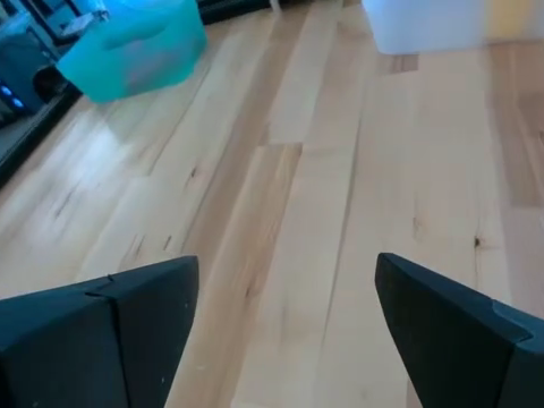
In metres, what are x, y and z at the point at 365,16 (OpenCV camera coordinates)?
(0.106, -0.214, 0.426)

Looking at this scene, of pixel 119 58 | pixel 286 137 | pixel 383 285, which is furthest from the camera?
pixel 119 58

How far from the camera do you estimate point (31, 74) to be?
10.289 ft

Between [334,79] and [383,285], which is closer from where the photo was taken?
[383,285]

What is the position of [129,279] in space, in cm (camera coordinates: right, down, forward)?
(-3.1, 1.6, 7.7)

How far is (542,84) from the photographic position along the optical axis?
0.27m

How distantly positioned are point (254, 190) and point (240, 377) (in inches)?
5.66

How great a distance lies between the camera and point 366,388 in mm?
183

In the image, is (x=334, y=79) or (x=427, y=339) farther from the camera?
(x=334, y=79)

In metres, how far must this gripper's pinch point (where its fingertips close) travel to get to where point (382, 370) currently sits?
0.11

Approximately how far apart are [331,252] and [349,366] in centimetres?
7.2

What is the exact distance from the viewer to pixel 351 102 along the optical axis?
33.1 cm

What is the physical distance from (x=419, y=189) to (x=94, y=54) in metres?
0.52

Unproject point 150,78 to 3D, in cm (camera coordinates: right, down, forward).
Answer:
(-16.1, -16.5, 47.6)

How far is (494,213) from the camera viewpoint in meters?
0.22

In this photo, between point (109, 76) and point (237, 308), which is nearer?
point (237, 308)

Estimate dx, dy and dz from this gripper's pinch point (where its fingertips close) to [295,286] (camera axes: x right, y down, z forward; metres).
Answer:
(0.010, 0.032, 0.122)

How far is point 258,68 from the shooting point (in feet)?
1.40

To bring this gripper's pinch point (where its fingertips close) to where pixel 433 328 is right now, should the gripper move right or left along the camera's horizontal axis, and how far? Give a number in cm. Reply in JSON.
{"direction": "right", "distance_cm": 3.0}

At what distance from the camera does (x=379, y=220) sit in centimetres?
24.3

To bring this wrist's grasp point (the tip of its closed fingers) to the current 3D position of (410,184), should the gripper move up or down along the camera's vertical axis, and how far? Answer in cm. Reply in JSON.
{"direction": "up", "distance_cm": 3.4}

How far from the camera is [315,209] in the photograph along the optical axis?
10.50 inches

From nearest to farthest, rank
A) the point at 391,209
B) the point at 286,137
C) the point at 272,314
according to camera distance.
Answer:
the point at 272,314, the point at 391,209, the point at 286,137

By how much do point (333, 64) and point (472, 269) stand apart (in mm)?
256

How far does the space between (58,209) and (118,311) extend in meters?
0.38

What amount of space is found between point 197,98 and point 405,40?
0.23 meters

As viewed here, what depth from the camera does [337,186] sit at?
274 millimetres
